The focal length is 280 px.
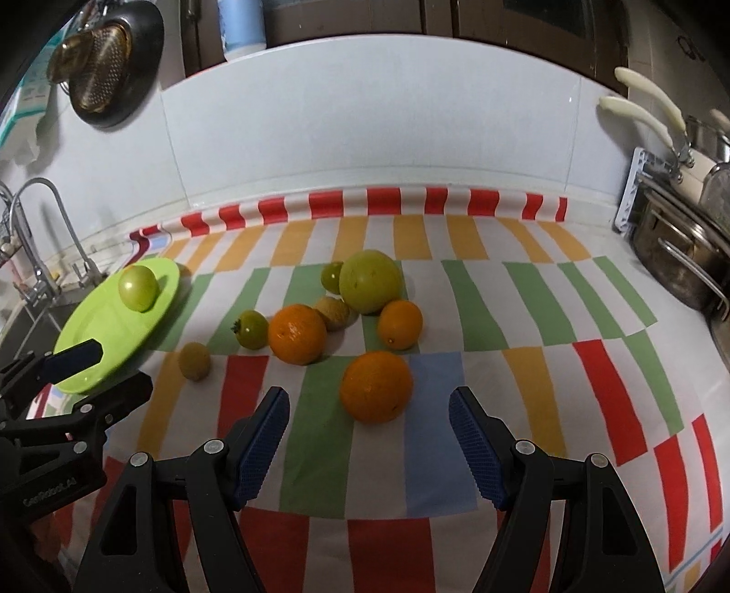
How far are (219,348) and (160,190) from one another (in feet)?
1.09

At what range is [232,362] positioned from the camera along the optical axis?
0.20 meters

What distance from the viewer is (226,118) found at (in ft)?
0.88

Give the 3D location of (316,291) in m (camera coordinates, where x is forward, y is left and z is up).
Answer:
(0.249, 0.047, 0.020)

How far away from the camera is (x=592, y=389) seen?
15.6cm

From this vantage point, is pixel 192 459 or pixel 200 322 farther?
pixel 200 322

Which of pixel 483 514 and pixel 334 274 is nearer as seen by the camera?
pixel 483 514

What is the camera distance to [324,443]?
151mm

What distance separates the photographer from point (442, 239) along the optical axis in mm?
305

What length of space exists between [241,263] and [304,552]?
11.30 inches

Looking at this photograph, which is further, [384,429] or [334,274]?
[334,274]

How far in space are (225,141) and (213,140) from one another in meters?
0.02

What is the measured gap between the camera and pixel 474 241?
30.1 cm

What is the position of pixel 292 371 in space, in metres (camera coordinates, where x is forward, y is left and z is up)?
(0.189, 0.054, -0.040)

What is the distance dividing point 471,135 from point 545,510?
38.4 centimetres

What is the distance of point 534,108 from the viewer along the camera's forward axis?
0.819ft

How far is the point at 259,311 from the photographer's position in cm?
23.6

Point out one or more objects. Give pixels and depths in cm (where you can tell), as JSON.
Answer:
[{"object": "large green fruit", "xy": [371, 282], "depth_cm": 19.7}, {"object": "striped cloth", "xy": [524, 373], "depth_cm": 17.5}, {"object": "brownish-yellow fruit", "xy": [194, 361], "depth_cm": 17.6}, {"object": "green tomato", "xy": [138, 287], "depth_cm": 22.1}, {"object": "colander", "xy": [98, 73]}, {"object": "lime green plate", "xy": [114, 328]}]
